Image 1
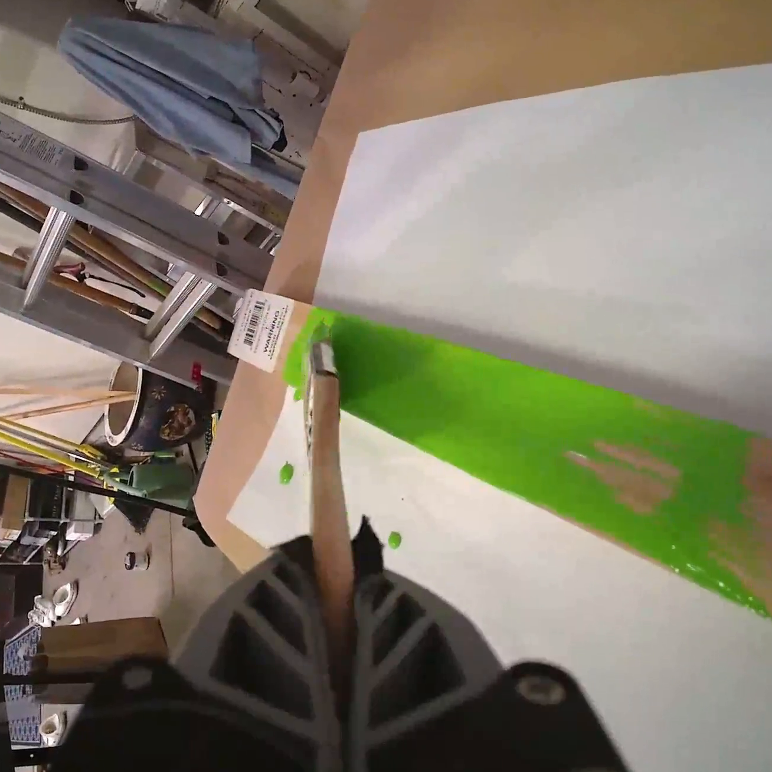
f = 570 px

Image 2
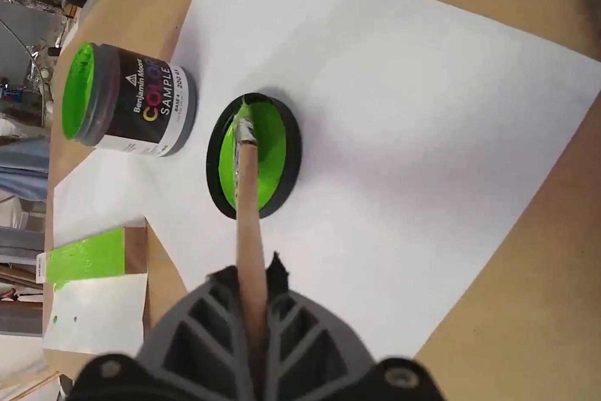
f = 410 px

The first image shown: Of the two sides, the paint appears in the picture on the right.
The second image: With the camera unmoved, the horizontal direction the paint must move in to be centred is right.
